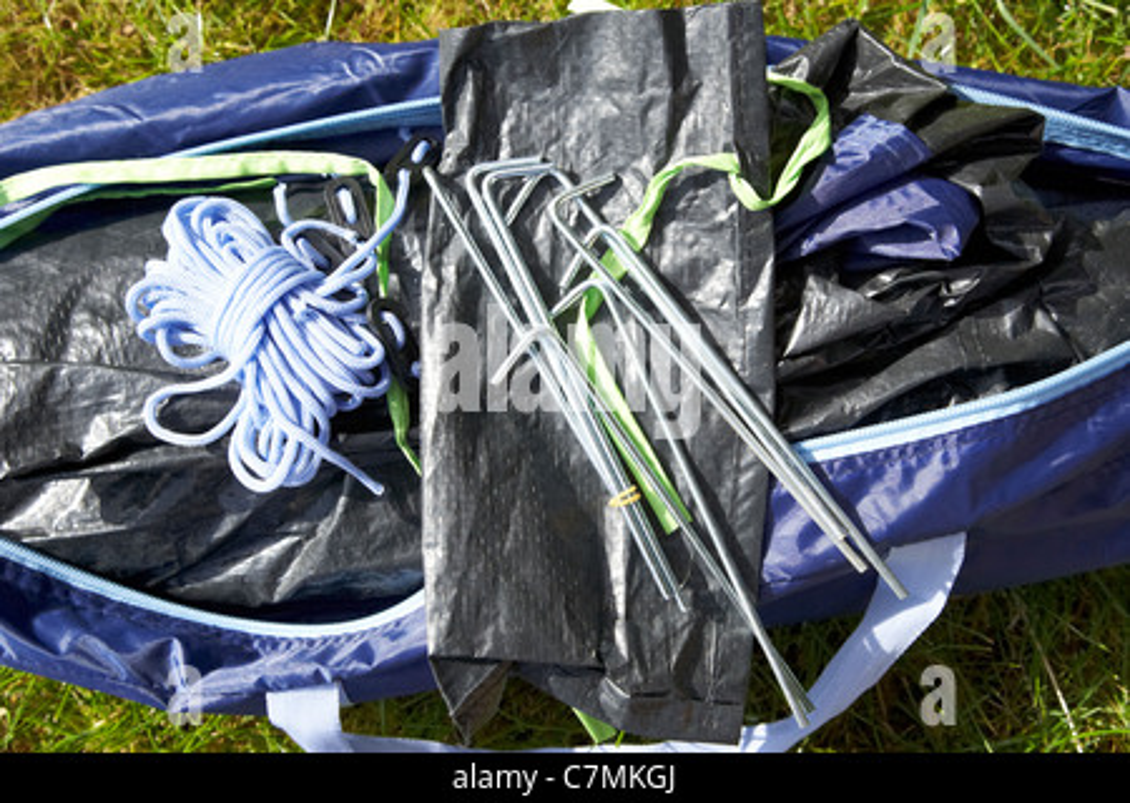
- the bag handle at (759, 739) distance from lens (cm): 66
- the blue and white rope loop at (264, 335) distance from lens (cm): 60
- the bundle of metal tent pegs at (593, 395) distance from lens (cm): 60
- estimated 3D distance, the bag handle at (759, 739) to the blue and white rope loop at (264, 335) (cm): 25
